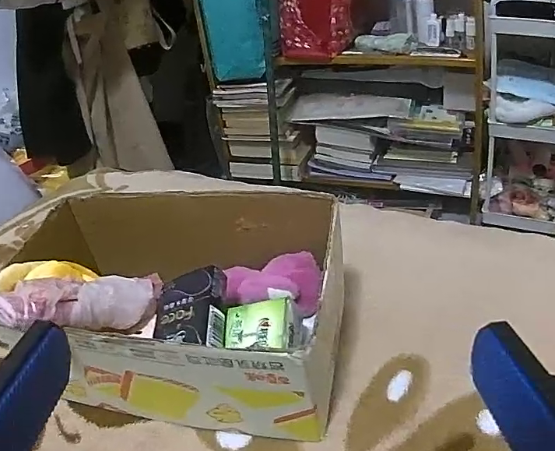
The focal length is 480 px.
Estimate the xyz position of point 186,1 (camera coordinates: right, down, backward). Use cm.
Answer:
(-26.0, -63.3, -124.7)

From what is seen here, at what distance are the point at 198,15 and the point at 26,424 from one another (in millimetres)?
1144

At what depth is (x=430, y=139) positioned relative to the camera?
1080 mm

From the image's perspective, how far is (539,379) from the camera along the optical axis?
8.0 cm

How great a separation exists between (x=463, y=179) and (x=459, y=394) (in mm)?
867

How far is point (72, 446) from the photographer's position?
320mm

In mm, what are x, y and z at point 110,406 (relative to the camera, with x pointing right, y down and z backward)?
(-128, 142, -339)

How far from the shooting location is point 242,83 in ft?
3.767

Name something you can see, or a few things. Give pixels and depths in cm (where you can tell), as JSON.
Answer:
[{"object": "clear bag", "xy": [87, 302]}, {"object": "pink plush", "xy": [282, 275], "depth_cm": 34.6}, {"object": "cardboard box", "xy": [196, 388], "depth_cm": 28.7}, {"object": "yellow plush", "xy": [40, 270]}, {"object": "green pack", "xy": [258, 325], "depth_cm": 28.7}]

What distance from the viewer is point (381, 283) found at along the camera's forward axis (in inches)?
17.04

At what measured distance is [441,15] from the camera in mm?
997

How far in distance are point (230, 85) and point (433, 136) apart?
0.513 metres

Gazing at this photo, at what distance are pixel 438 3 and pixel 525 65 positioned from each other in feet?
0.861

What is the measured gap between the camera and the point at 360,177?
3.881 ft

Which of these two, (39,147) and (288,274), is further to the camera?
(39,147)

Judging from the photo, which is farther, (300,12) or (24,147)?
(24,147)

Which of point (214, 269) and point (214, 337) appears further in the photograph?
point (214, 269)

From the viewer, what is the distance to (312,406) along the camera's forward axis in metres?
0.277
